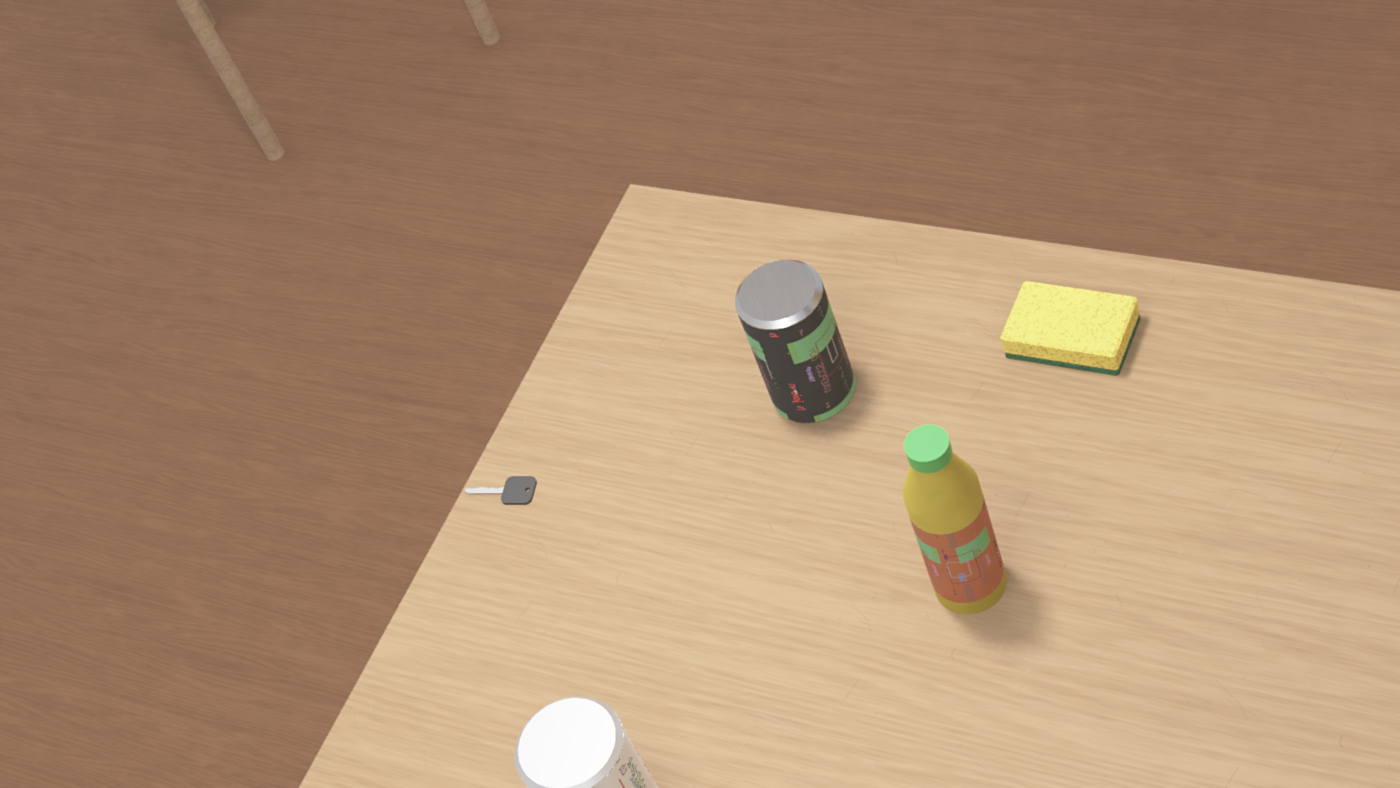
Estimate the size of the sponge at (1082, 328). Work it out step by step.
Real size ≈ 9.4 cm
Opposite edges: (1009, 317), (1133, 337)
Size in the image = √((1133 - 1009)² + (337 - 317)²) = 126 px
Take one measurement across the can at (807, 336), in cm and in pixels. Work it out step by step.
Real size ≈ 6.5 cm
Opposite edges: (754, 356), (837, 326)
Size in the image = √((837 - 754)² + (356 - 326)²) = 88 px
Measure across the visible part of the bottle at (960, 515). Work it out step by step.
Real size ≈ 5.0 cm
Opposite edges: (914, 531), (986, 507)
Size in the image = √((986 - 914)² + (531 - 507)²) = 76 px
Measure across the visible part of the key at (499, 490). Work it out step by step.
Real size ≈ 5.6 cm
Opposite edges: (465, 490), (534, 490)
Size in the image = 534 - 465 = 69 px
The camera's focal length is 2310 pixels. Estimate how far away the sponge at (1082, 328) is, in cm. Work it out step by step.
Distance from the camera = focal length × real size / size in the image = 2310 × 9.4 / 126 = 172.3 cm
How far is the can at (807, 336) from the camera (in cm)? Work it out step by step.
Distance from the camera = focal length × real size / size in the image = 2310 × 6.5 / 88 = 170.6 cm
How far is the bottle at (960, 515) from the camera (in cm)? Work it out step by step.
Distance from the camera = focal length × real size / size in the image = 2310 × 5.0 / 76 = 152.0 cm
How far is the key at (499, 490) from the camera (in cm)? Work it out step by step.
Distance from the camera = focal length × real size / size in the image = 2310 × 5.6 / 69 = 187.5 cm
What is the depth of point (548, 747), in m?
1.500
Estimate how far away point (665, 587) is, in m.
1.692
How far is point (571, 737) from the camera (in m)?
1.500
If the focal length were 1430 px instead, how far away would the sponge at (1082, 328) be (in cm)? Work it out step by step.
Distance from the camera = focal length × real size / size in the image = 1430 × 9.4 / 126 = 106.7 cm
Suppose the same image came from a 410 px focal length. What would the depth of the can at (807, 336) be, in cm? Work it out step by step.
Distance from the camera = focal length × real size / size in the image = 410 × 6.5 / 88 = 30.3 cm
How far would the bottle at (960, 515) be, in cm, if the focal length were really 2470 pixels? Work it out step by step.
Distance from the camera = focal length × real size / size in the image = 2470 × 5.0 / 76 = 162.5 cm
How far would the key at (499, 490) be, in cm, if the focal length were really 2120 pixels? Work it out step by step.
Distance from the camera = focal length × real size / size in the image = 2120 × 5.6 / 69 = 172.1 cm
